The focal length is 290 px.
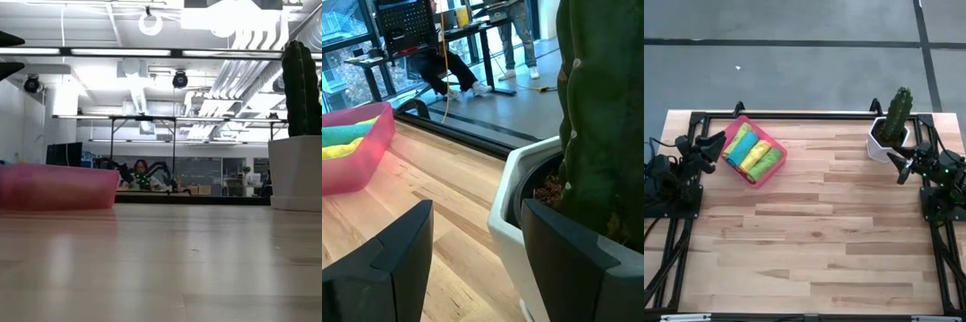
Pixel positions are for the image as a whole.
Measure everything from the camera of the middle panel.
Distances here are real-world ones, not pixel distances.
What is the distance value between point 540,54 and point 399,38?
2620mm

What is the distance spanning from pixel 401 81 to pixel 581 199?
3672mm

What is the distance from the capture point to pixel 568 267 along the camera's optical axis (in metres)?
0.074

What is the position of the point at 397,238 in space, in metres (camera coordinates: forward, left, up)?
(0.071, 0.022, -0.020)

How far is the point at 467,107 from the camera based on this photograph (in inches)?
131.54

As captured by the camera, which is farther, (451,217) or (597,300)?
(451,217)

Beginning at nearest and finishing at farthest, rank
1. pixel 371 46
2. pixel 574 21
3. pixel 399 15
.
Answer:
1. pixel 574 21
2. pixel 399 15
3. pixel 371 46

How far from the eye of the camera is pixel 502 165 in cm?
45.6

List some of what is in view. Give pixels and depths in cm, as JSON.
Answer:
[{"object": "green cactus", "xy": [635, 125], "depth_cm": 12.0}]

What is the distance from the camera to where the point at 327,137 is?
1.751ft

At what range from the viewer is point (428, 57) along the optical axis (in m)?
2.892

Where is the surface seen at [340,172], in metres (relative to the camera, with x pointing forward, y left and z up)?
(0.437, 0.226, -0.018)

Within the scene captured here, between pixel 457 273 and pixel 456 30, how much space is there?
9.901ft

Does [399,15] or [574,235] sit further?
[399,15]

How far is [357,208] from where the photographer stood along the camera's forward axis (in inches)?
16.16

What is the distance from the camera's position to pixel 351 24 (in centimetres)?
383.7

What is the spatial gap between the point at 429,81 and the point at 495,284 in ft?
9.947

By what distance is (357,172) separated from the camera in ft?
1.463
